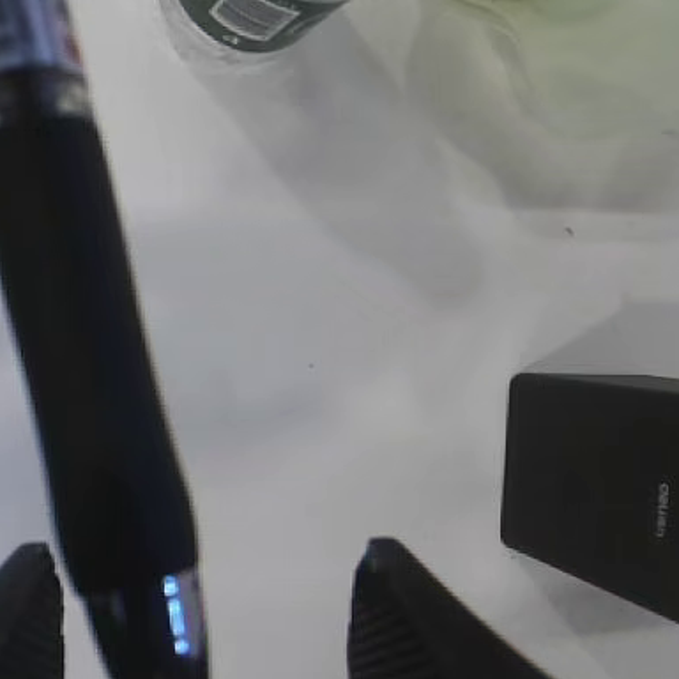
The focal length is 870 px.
distance left right from fingers to the pen holder @ 626,469, in millimeters? A rough figure will do.
right: 150 mm

How far past the fingertips, in the pointing direction, is the pen holder @ 626,469, in millimeters? A rough figure will do.
approximately 161 mm

